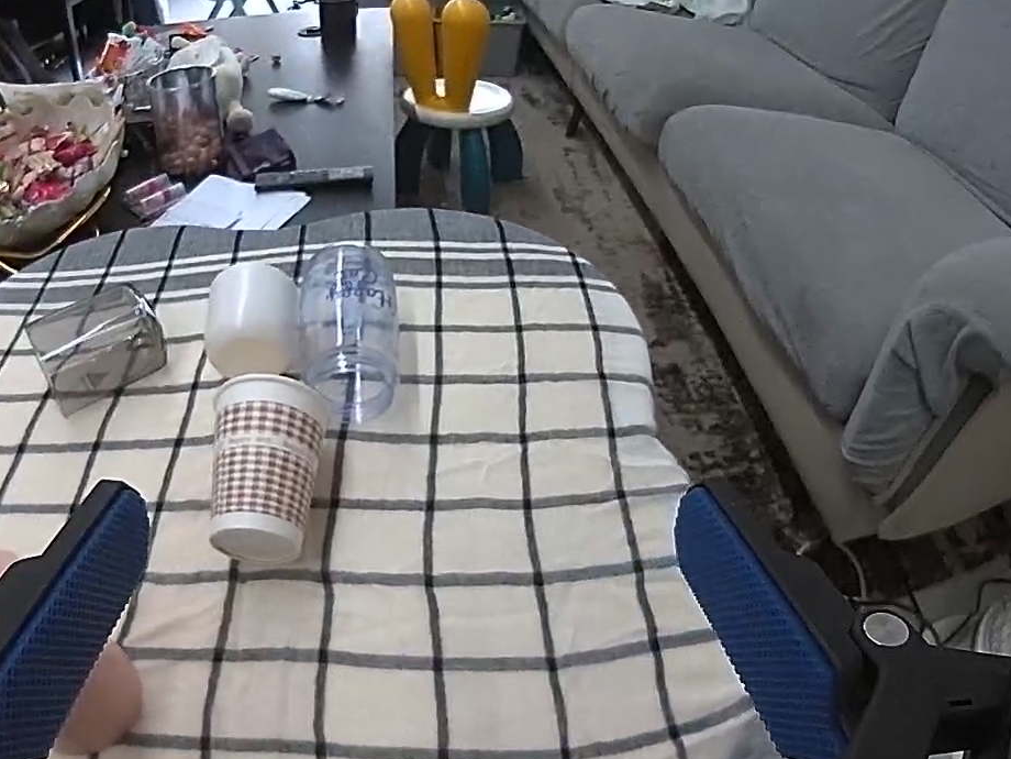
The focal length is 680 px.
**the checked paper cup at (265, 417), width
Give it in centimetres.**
5.6cm

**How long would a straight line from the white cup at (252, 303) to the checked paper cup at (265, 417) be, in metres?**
0.112m

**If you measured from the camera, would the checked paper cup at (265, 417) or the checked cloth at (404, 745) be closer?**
The checked cloth

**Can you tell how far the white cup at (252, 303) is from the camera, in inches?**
17.9in

